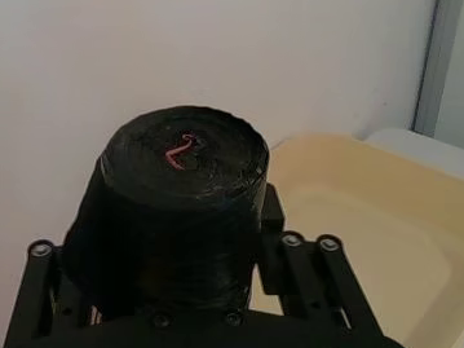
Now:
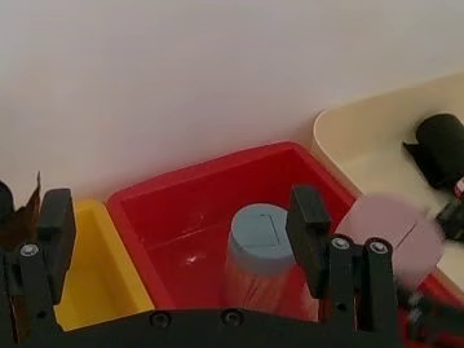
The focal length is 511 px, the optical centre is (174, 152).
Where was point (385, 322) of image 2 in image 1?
on the gripper
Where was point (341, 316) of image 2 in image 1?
on the gripper
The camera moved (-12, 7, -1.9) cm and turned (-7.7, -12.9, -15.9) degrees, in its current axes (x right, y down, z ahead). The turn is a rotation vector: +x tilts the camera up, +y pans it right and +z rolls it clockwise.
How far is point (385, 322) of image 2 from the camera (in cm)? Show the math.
Match in image 1: it moves with the camera, so can't triangulate
Depth by eye ≈ 12.7 cm
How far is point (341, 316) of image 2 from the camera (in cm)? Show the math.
Match in image 1: it moves with the camera, so can't triangulate
Depth by eye ≈ 13.2 cm
